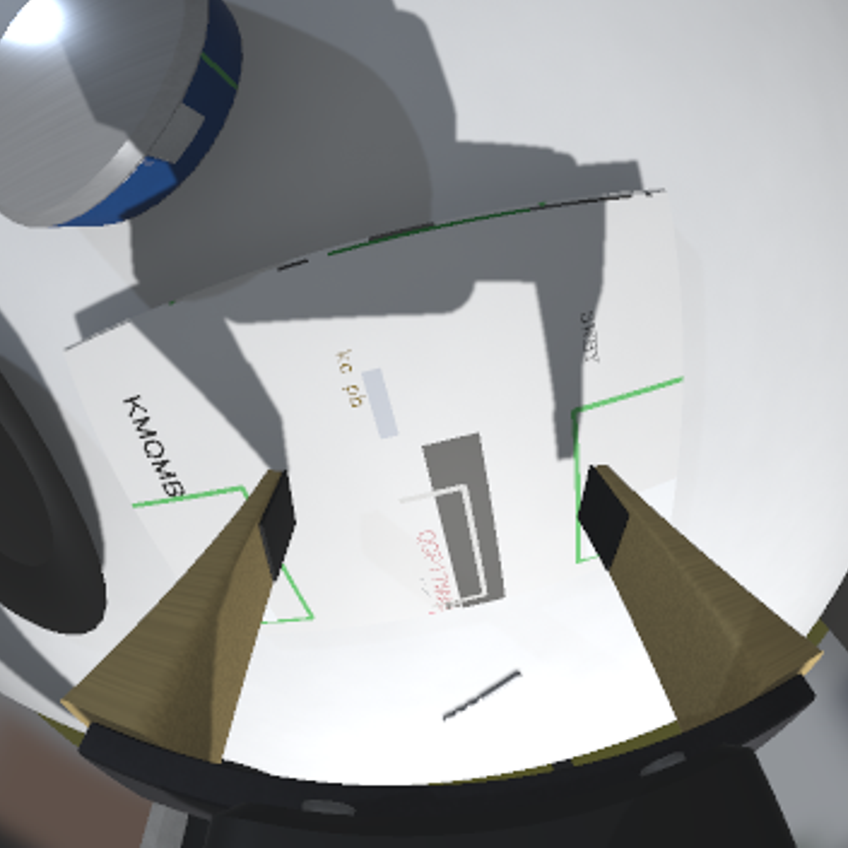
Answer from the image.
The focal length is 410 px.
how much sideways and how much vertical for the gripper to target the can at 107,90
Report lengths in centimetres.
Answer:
Go 7.7 cm left and 10.4 cm up.
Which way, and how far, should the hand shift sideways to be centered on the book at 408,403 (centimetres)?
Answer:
About 0.9 cm left.
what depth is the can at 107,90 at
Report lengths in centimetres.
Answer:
I'd estimate 5.9 cm.
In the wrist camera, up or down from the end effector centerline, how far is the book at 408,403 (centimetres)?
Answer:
2.1 cm up in the tool frame.
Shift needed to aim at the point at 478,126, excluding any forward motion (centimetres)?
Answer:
Jog 1.1 cm right and 9.6 cm up.
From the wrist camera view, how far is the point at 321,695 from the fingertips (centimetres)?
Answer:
16.9 cm away.
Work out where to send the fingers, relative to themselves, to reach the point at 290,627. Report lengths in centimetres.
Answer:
5.4 cm left, 7.4 cm down and 1.2 cm forward from the fingertips.
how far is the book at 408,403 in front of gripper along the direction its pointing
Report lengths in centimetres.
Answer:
1.4 cm or so.
